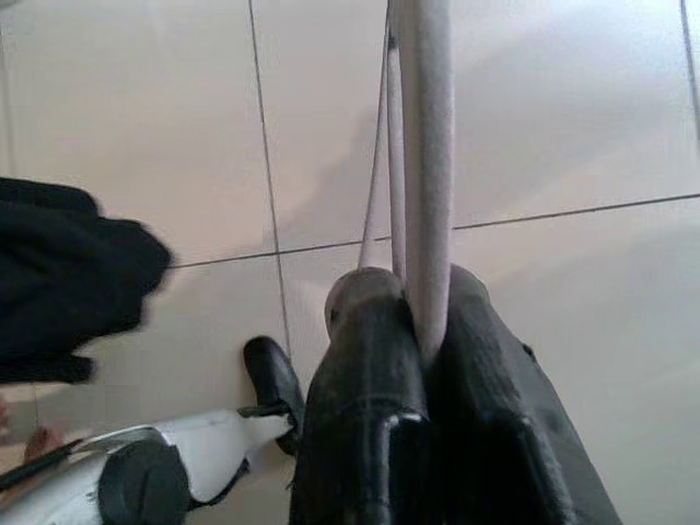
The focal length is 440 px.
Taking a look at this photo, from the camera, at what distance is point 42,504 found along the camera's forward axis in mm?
258

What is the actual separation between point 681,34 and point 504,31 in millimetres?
207

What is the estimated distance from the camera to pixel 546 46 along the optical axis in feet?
1.880

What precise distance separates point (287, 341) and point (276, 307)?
54 millimetres

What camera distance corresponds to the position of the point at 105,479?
0.928 ft

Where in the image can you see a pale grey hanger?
[426,164]

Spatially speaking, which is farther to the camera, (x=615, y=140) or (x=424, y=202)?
(x=615, y=140)

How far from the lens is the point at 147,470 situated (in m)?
0.311

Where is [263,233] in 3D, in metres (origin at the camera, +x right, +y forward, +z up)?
(-0.131, 0.669, 0.033)

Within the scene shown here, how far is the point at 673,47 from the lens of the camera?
547 millimetres

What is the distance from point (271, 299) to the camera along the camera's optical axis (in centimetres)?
66.7

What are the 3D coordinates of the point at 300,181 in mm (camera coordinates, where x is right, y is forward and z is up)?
(-73, 651, 109)

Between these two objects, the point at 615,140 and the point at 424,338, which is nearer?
the point at 424,338

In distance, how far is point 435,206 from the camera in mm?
61

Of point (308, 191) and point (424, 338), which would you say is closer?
point (424, 338)

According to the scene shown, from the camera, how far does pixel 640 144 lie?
561 millimetres

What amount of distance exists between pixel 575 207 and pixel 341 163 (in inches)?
12.55

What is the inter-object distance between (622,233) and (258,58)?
0.557 m
